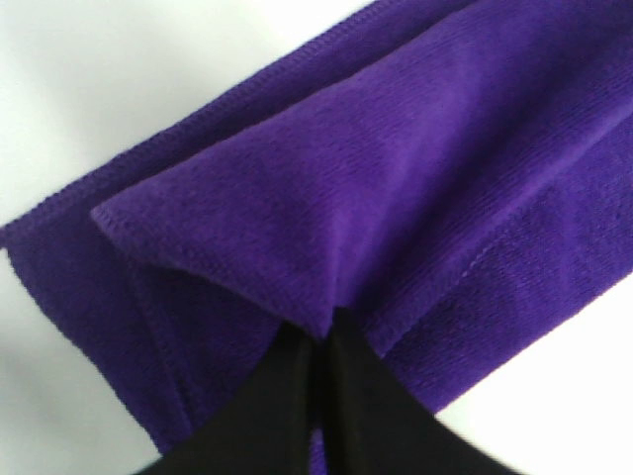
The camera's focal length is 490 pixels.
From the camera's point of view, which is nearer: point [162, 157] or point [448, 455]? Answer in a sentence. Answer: Of point [162, 157] and point [448, 455], nearest the camera position is point [448, 455].
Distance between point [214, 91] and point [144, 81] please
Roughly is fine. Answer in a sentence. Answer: A straight line from point [214, 91] to point [144, 81] would be 2 centimetres long.
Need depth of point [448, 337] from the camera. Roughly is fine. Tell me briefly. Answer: Point [448, 337] appears at a camera distance of 16 centimetres.
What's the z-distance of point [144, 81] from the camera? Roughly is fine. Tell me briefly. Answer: The image puts point [144, 81] at a depth of 16 centimetres.
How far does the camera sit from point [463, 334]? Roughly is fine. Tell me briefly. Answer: In camera coordinates, point [463, 334] has a depth of 16 centimetres.
